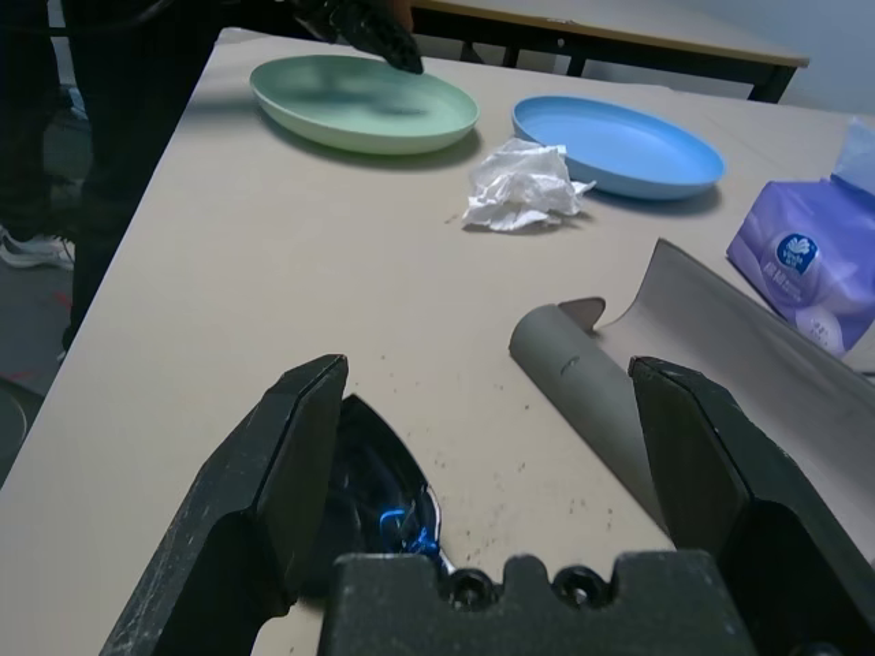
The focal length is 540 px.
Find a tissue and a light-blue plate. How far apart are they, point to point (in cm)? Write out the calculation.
Tissue: pixel (524, 187), depth ≈ 34.9 cm
Light-blue plate: pixel (636, 156), depth ≈ 49.6 cm
Difference in the image plane ≈ 14.6 cm
Depth difference = 49.6 - 34.9 = 14.7 cm
Straight-line distance = sqrt(difference in the image plane^2 + depth difference^2) = sqrt(14.6^2 + 14.7^2) = 20.7 cm
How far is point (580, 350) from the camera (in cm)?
23.0
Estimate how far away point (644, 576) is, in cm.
5.9
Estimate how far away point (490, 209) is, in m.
0.343
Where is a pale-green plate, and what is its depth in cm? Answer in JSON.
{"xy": [350, 103], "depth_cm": 47.7}
